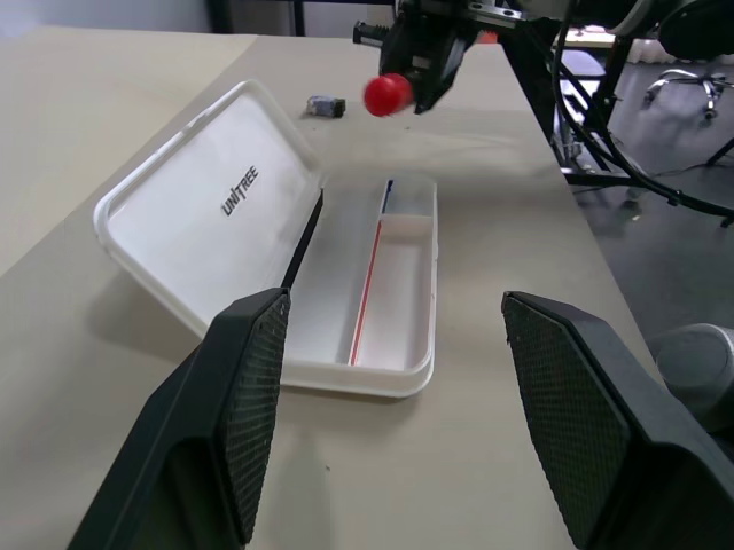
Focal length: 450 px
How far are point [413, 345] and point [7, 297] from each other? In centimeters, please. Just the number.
23.2
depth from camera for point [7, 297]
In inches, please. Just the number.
10.1
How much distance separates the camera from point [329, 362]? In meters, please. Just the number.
0.218
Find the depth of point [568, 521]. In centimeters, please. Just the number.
7.1
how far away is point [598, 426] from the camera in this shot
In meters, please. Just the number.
0.063
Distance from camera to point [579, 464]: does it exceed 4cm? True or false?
true
